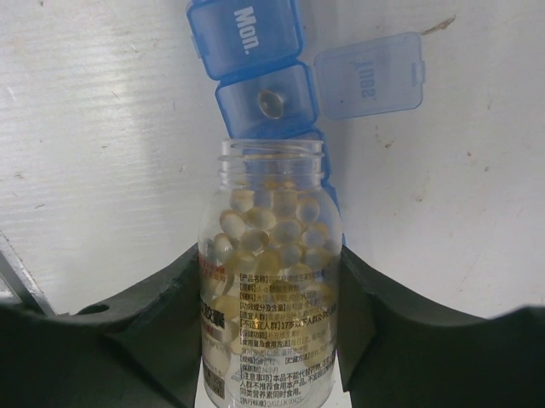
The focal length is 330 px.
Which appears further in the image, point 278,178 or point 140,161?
point 140,161

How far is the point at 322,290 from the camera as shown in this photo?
106 mm

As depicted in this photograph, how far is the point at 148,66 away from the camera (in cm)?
14.4

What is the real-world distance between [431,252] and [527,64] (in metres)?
0.12

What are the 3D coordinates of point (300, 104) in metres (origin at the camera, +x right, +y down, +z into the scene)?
(0.011, -0.042, 0.138)

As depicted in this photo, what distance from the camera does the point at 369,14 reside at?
141 mm

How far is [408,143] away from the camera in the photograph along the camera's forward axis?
174mm

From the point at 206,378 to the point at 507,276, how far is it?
0.738 ft

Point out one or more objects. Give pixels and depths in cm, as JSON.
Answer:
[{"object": "pill bottle", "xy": [271, 280], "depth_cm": 9.9}, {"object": "blue organiser strip", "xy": [248, 37], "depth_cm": 12.1}]

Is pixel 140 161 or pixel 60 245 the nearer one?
pixel 140 161

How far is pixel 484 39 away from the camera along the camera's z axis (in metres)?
0.15

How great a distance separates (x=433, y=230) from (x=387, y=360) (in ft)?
0.51

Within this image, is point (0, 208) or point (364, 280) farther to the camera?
point (0, 208)

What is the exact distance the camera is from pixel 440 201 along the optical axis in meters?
0.20

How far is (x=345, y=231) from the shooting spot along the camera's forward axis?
200 millimetres

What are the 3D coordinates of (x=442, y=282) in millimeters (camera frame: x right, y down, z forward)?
(118, 53, 231)

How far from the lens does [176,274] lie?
100 mm
